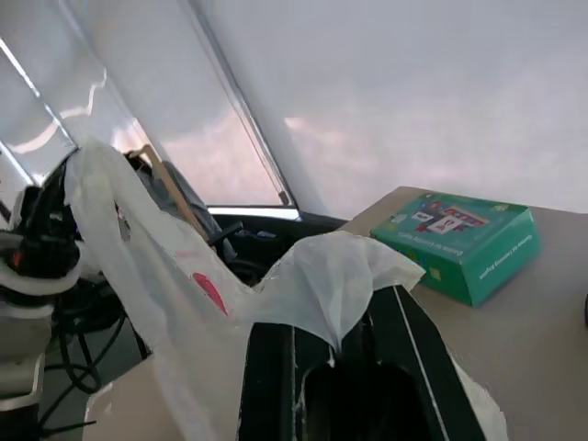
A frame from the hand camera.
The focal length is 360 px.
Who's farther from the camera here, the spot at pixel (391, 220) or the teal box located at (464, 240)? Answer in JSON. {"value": "spot at pixel (391, 220)"}
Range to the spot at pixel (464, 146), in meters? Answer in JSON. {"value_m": 0.783}
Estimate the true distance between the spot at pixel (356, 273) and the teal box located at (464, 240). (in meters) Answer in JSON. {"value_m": 0.410}
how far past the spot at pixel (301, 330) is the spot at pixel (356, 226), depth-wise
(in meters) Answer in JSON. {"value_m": 0.686}
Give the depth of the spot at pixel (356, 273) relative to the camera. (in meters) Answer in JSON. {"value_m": 0.074}
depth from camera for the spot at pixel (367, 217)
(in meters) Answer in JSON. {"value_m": 0.758}
